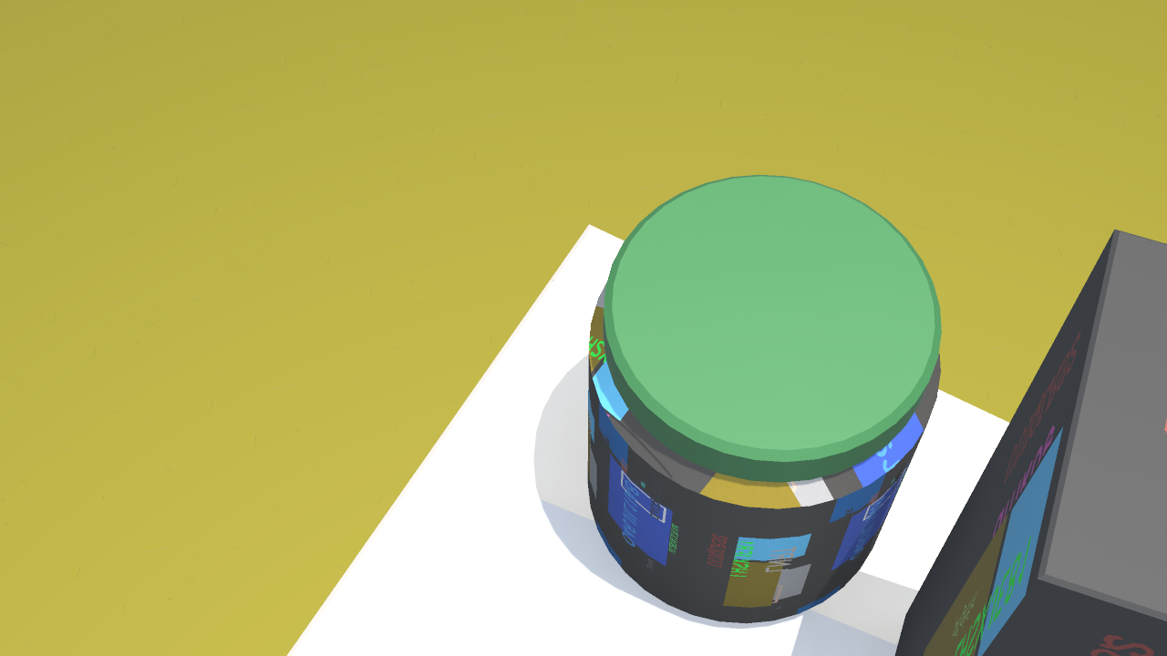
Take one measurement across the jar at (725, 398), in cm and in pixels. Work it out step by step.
Real size ~ 8.5 cm
Endpoints: (588, 395), (934, 403)
Size in the image = sqrt((934 - 588)**2 + (403 - 395)**2) = 346 px
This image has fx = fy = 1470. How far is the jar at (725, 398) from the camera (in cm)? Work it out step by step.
Depth = focal length * real size / size in the image = 1470 * 8.5 / 346 = 36.1 cm
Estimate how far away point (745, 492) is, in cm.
34.6
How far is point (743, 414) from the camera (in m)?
0.337
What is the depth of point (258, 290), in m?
1.331
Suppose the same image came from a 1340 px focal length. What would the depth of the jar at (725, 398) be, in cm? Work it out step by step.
Depth = focal length * real size / size in the image = 1340 * 8.5 / 346 = 32.9 cm
